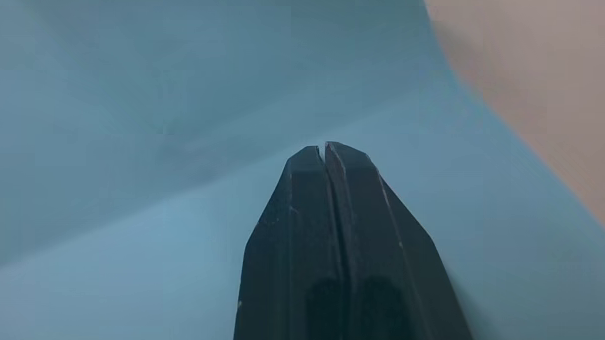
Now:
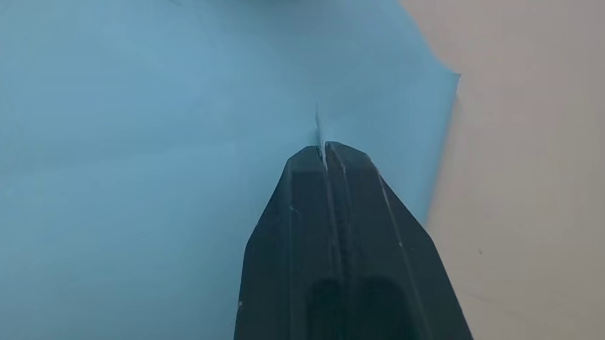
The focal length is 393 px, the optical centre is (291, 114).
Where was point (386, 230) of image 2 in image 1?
on the gripper
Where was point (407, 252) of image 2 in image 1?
on the gripper
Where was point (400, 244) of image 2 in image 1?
on the gripper
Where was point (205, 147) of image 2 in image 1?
[228, 189]
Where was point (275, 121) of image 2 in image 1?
[285, 143]
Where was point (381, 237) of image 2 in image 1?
on the gripper
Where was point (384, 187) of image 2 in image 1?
on the gripper
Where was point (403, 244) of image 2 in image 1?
on the gripper
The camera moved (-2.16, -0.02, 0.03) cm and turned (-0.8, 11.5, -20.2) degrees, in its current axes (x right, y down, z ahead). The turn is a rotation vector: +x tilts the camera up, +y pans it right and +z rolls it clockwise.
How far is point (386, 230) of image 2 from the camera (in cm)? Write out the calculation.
Same point in image 1: it moves with the camera, so can't triangulate
Estimated depth: about 6.5 cm
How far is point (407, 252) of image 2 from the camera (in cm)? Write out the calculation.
Same point in image 1: it moves with the camera, so can't triangulate
Estimated depth: about 6.2 cm
